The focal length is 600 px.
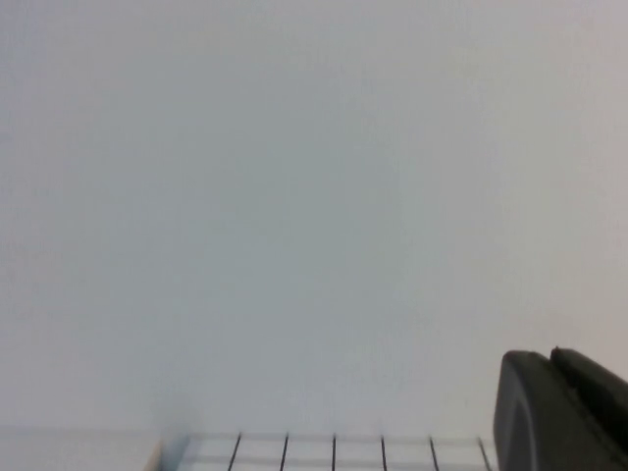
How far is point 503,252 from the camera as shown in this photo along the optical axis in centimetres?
56.6

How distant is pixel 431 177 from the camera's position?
0.551 m

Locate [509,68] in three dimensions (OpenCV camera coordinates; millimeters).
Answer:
(169, -152, 526)

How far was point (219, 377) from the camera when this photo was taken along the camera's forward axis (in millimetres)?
610

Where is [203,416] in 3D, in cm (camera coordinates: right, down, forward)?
(-11.7, 18.2, 62.1)

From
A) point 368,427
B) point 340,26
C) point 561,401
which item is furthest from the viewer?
point 368,427

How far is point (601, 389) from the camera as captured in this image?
97mm

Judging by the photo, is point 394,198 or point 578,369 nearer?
point 578,369

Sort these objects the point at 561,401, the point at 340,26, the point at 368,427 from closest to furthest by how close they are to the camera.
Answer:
the point at 561,401 < the point at 340,26 < the point at 368,427

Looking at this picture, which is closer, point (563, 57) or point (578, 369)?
point (578, 369)

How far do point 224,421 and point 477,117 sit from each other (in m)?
0.392

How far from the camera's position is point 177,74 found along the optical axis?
0.533 metres

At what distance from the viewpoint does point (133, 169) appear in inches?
21.93

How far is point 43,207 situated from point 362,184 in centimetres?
30.2

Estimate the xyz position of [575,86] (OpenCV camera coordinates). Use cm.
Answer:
(22.7, -13.5, 52.7)

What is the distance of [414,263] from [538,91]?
0.188 metres

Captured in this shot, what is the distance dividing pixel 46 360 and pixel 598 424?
2.028ft

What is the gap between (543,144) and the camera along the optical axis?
1.773ft

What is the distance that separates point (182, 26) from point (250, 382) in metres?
0.346

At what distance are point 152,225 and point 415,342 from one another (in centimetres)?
28.1

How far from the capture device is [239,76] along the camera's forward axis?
1.745 feet

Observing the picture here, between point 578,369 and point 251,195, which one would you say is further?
point 251,195

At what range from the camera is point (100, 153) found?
1.816 feet
